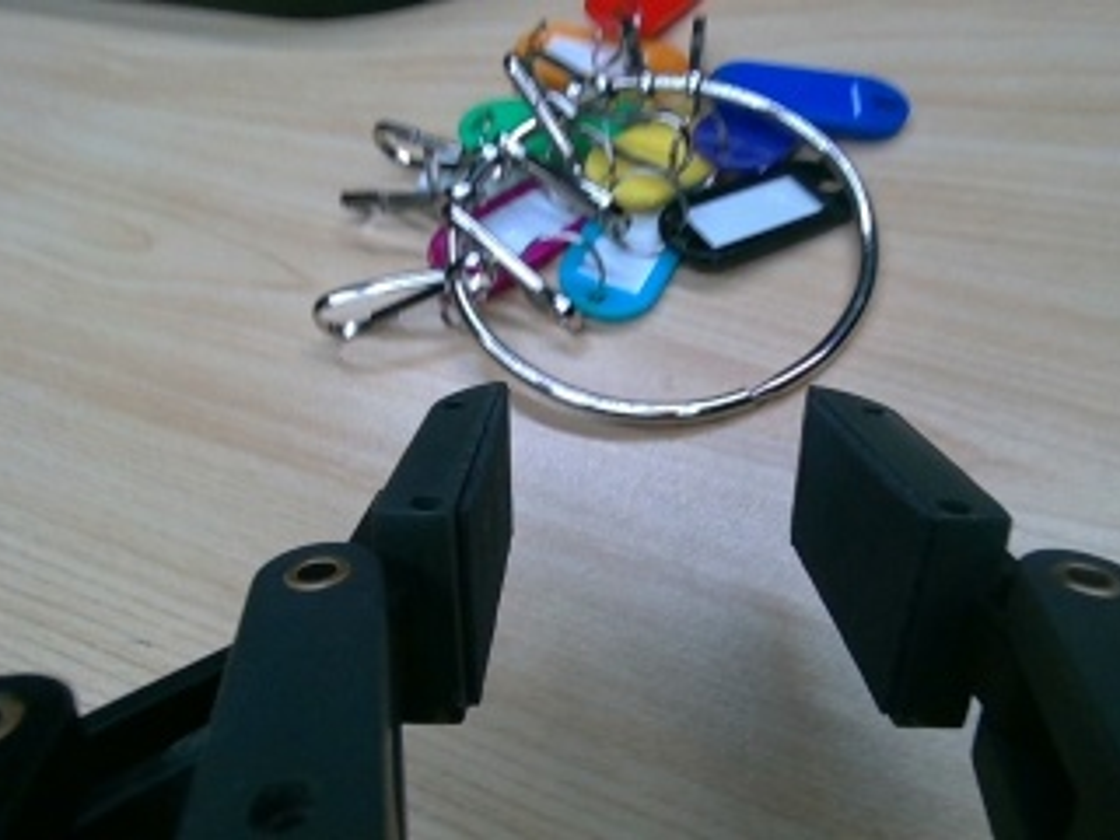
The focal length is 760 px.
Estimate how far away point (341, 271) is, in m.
0.172
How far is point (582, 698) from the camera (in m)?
0.116
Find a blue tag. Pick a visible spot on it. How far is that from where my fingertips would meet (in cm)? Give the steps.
Where the fingertips would meet: at (653, 464), depth ≈ 11.2 cm
Blue tag: at (614, 274), depth ≈ 15.7 cm
Ahead = object depth − fingertip depth = 15.7 − 11.2 = 4.5 cm
Right of the fingertips ≈ -0.5 cm
Down from the fingertips ≈ -3.6 cm
Total distance = √(ahead² + right² + down²) = √(4.5² + (-0.5)² + (-3.6)²) = 5.8 cm
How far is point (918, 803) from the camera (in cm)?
10.4
